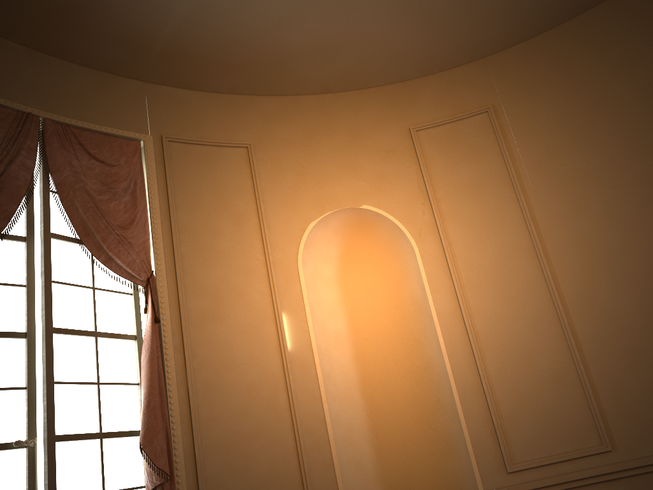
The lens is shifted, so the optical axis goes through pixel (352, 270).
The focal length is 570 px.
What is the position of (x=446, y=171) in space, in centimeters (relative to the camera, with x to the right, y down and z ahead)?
(77, -82, 464)

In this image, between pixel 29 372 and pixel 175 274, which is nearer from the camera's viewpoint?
pixel 29 372

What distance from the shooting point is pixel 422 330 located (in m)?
4.40

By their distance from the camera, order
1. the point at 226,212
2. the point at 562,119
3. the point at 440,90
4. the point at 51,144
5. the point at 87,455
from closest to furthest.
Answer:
the point at 87,455
the point at 51,144
the point at 226,212
the point at 562,119
the point at 440,90

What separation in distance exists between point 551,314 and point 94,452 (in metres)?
3.15

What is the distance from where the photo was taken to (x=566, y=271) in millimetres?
4187

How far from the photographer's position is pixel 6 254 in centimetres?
340

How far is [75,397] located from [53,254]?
0.90 m

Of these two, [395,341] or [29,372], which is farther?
[395,341]

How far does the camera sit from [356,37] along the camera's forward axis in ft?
14.3

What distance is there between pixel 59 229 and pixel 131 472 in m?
1.58

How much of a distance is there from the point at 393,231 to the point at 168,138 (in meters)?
1.87

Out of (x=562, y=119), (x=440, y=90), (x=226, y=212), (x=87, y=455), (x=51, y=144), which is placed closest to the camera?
(x=87, y=455)

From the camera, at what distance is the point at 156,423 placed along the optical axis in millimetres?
3293

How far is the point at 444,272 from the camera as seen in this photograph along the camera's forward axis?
171 inches

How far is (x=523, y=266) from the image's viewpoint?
428 centimetres

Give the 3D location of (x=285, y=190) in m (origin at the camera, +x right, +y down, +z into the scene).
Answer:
(-0.53, -0.64, 4.46)

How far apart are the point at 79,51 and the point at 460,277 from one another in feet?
10.4

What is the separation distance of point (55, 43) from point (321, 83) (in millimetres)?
1983

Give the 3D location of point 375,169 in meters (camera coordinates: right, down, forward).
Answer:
(0.19, -0.84, 4.67)

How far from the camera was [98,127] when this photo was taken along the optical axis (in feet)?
12.9

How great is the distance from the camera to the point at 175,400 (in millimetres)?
3490

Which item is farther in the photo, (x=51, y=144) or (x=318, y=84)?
(x=318, y=84)
